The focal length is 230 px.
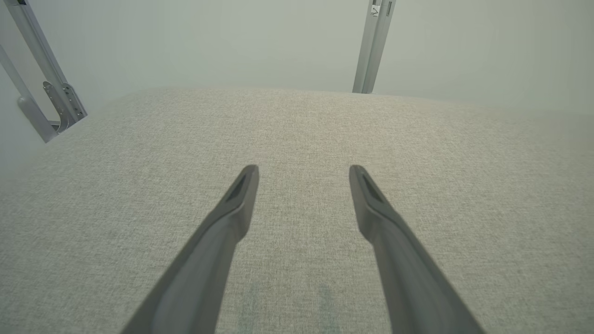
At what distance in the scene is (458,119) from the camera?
0.35 meters

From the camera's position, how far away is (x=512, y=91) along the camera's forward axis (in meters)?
0.75

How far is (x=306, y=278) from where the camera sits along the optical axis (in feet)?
0.53

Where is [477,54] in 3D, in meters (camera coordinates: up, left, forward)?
(0.323, -0.561, 0.681)

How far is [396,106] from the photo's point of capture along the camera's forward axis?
15.05 inches

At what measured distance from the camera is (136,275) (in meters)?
0.16

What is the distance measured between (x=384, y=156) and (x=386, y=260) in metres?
0.21

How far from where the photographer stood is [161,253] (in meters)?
0.17

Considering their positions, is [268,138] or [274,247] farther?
[268,138]

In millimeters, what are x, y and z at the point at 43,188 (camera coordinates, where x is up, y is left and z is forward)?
(-30, 255, 214)

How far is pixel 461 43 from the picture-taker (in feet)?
2.18

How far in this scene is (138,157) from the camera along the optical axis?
0.25 meters

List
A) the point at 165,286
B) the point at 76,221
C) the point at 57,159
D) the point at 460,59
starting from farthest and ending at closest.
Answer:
1. the point at 460,59
2. the point at 57,159
3. the point at 76,221
4. the point at 165,286

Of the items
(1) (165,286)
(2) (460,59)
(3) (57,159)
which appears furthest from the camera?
(2) (460,59)

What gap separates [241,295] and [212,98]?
0.32m

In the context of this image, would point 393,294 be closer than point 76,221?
Yes

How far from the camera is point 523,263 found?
171 mm

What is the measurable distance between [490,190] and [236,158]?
0.27 m

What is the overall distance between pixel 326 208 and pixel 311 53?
60.3 cm

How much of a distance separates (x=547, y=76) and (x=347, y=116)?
87.7 cm

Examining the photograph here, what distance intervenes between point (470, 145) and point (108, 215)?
1.331ft

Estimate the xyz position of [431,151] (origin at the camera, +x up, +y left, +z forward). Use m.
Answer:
(0.009, -0.164, 0.273)
